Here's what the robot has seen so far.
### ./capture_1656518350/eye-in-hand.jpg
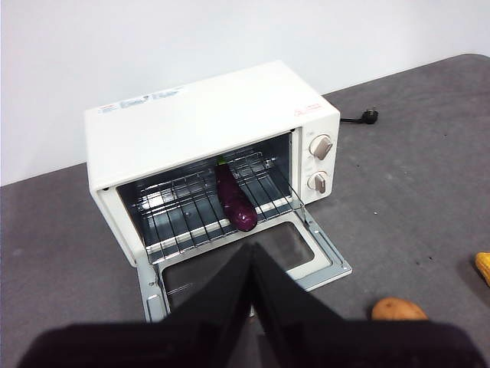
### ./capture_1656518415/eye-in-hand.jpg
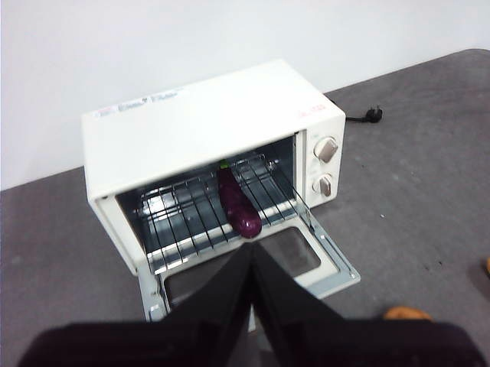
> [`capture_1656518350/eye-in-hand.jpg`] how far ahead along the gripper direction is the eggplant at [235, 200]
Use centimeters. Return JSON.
{"value_cm": 37}
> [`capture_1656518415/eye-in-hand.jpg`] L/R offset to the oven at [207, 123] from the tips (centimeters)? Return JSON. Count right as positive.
{"right_cm": -6}
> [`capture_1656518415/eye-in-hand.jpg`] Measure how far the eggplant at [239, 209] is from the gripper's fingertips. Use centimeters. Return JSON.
{"value_cm": 37}
